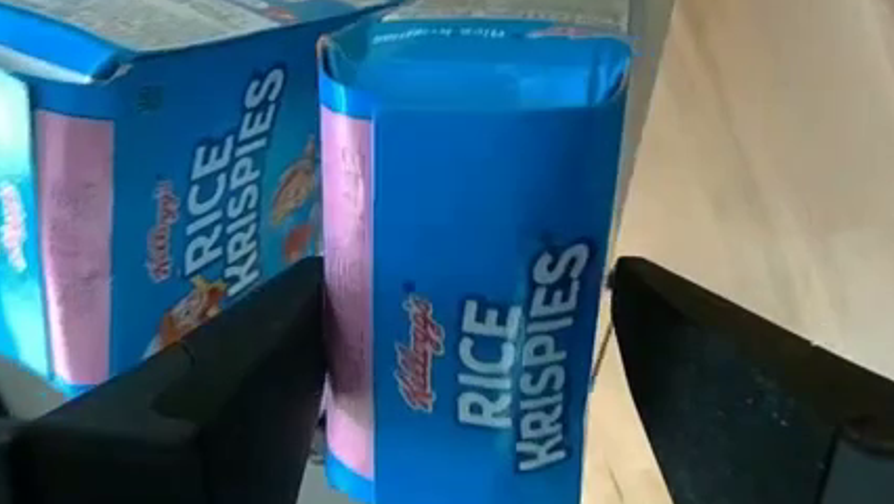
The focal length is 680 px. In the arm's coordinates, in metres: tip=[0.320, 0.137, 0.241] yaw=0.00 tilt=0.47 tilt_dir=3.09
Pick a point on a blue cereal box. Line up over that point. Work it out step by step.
Blue cereal box: at (477, 284)
Going straight down, the gripper lands at: (482, 290)
Error right in the picture ≈ 0.008 m
Error up in the picture ≈ 0.013 m
Picture right, in the arm's axes = (cos(yaw), sin(yaw)) = (cos(0.00), sin(0.00)) = (1.000, 0.000)
Picture up, in the arm's axes = (-sin(yaw), cos(yaw)) = (0.000, 1.000)
Move = error right · picture right + error up · picture up = 0.008 · (1.000, 0.000) + 0.013 · (0.000, 1.000) = (0.008, 0.013) m
New position = tip + move = (0.320, 0.137) + (0.008, 0.013) = (0.328, 0.150) m
Distance to move = √(0.008² + 0.013²) = 0.015 m
Already lined up (within 0.02 m)? 0.015 < 0.02, so yes
